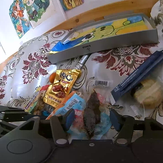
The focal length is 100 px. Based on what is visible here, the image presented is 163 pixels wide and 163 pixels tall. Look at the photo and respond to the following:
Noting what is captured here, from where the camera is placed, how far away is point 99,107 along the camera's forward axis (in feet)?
0.525

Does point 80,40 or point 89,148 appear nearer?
point 89,148

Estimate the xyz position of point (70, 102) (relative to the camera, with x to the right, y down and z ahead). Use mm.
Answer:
(-20, 37, 178)

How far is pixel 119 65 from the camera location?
7.95 inches

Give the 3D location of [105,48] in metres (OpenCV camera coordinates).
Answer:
(0.058, -0.084, 0.245)

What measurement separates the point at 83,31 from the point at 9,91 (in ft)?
1.448

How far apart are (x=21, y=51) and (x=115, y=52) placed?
1.531ft

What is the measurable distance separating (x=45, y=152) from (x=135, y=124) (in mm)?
74

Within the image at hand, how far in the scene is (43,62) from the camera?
377 millimetres

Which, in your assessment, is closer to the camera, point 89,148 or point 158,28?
point 89,148

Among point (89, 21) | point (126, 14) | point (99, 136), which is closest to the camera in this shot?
point (99, 136)

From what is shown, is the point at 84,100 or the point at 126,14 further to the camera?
the point at 126,14

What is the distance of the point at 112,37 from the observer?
0.214 meters

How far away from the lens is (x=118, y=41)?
0.707ft

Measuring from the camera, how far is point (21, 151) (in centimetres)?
4.0

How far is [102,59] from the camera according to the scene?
24.5cm

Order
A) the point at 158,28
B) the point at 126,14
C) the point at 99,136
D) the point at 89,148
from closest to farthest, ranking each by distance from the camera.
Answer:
the point at 89,148
the point at 99,136
the point at 158,28
the point at 126,14

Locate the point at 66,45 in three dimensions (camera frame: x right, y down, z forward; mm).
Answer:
(-65, -155, 422)

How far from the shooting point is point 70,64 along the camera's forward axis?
13.16 inches

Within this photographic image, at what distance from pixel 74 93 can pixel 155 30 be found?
0.722 feet

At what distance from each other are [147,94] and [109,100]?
7.1 centimetres

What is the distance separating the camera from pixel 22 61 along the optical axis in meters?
0.405

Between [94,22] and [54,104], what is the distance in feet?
1.341
